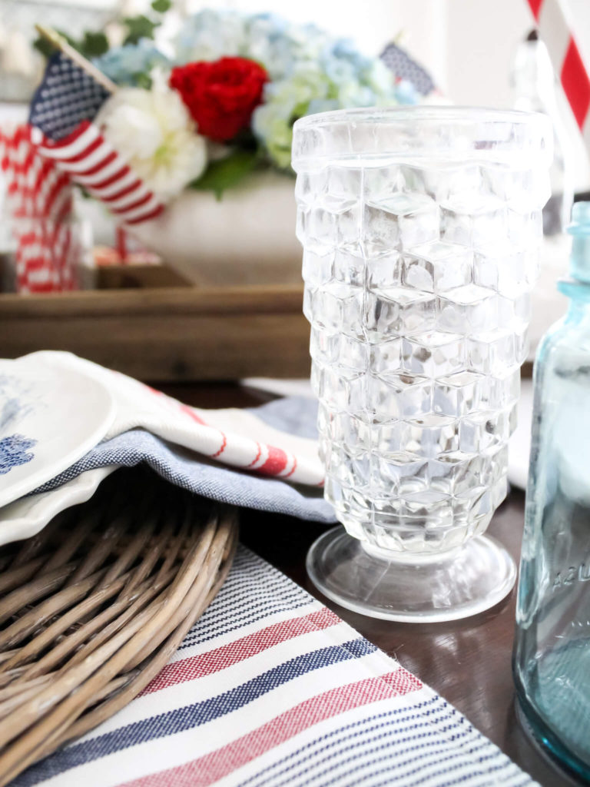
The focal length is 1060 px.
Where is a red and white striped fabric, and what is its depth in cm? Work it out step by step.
Position in the image: (197, 424)
Endpoints: (22, 358), (322, 473)
Span in pixels = sqrt((322 - 22)^2 + (473 - 358)^2) = 321 px
Physical span ≈ 11.8 cm
Depth = focal length * physical span / span in pixels = 1060 * 11.8 / 321 = 39.0 cm
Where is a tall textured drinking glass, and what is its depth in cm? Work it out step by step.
Position in the image: (419, 343)
Endpoints: (411, 619), (422, 107)
Span in pixels = sqrt((422 - 411)^2 + (619 - 107)^2) = 512 px
Physical span ≈ 16.0 cm
Depth = focal length * physical span / span in pixels = 1060 * 16.0 / 512 = 33.1 cm
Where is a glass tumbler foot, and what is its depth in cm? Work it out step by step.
Position in the image: (410, 578)
Endpoints: (307, 571), (512, 584)
Span in pixels = sqrt((512 - 307)^2 + (584 - 571)^2) = 205 px
Physical span ≈ 6.8 cm
Depth = focal length * physical span / span in pixels = 1060 * 6.8 / 205 = 35.2 cm
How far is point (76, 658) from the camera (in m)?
0.29
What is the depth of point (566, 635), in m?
0.30
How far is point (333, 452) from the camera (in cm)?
35.2
